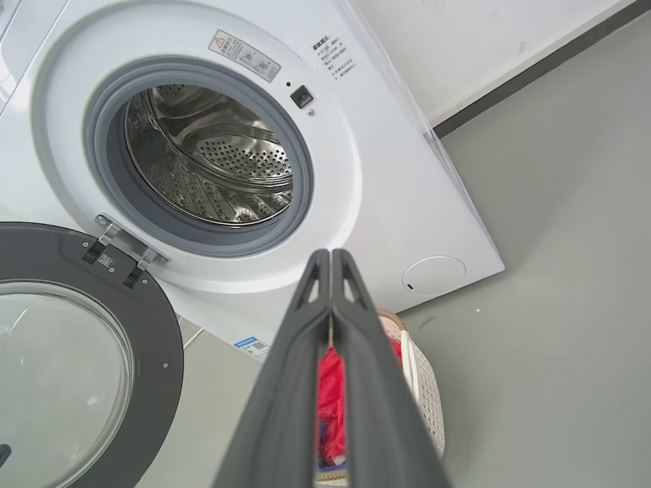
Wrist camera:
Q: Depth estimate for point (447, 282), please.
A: About 62.5 centimetres
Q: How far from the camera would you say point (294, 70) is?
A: About 40.4 centimetres
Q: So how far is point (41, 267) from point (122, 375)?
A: About 20.7 centimetres
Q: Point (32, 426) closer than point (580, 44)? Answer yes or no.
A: Yes
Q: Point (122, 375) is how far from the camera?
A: About 53.8 centimetres
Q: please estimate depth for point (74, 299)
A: About 50.3 centimetres
